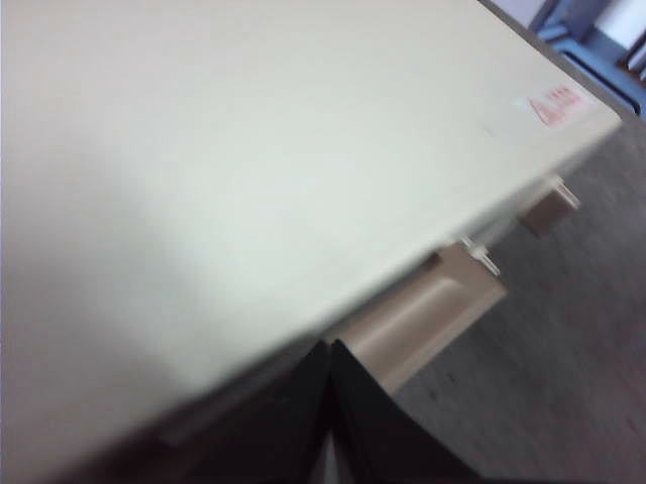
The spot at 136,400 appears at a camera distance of 10.1 cm.
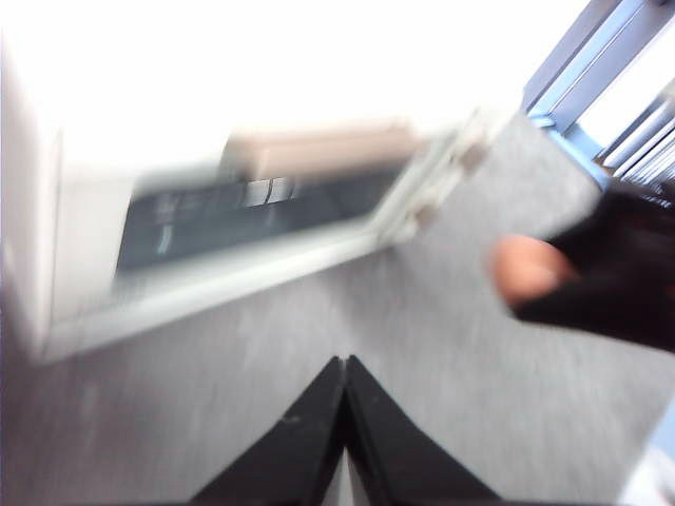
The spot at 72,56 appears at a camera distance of 19.2 cm.
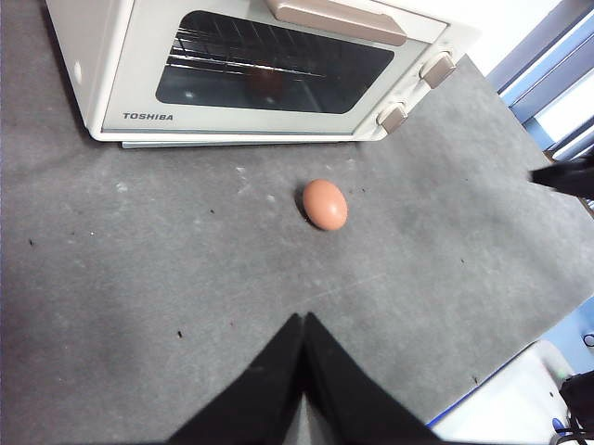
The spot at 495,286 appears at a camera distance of 57.5 cm.
